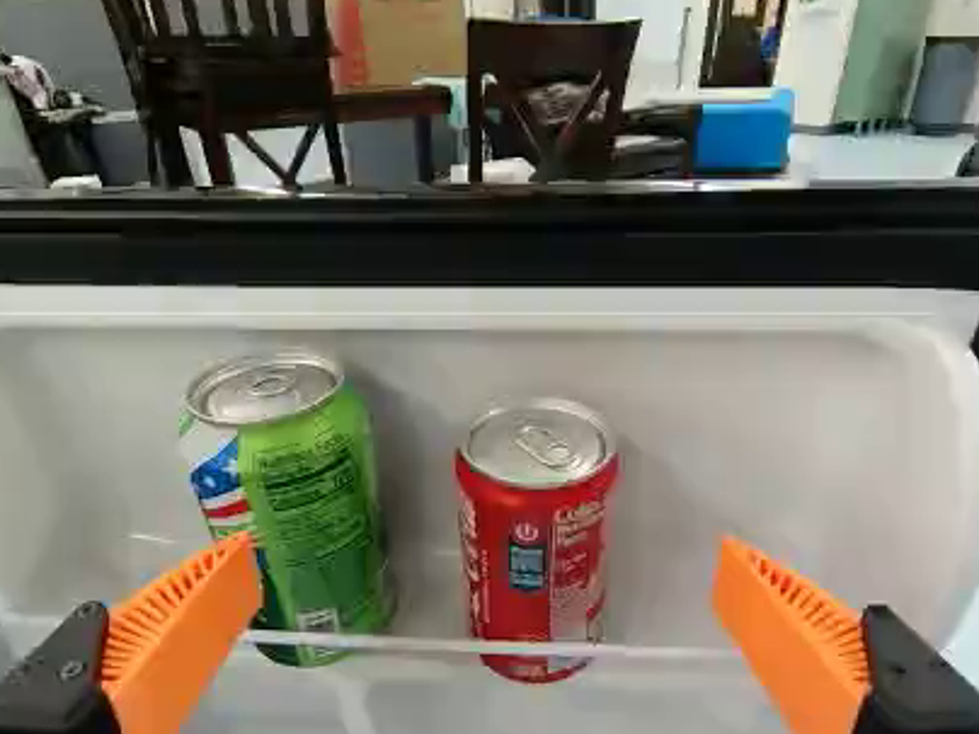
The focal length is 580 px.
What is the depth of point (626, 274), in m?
0.203
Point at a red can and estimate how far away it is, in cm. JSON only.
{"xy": [534, 543], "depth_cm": 18.9}
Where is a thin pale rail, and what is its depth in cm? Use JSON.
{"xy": [401, 648], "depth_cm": 21.7}
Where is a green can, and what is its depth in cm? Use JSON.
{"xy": [292, 502], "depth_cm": 19.0}
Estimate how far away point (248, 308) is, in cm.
21.5
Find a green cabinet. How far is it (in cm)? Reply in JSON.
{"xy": [895, 18], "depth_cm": 537.8}
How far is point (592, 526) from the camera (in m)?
0.192
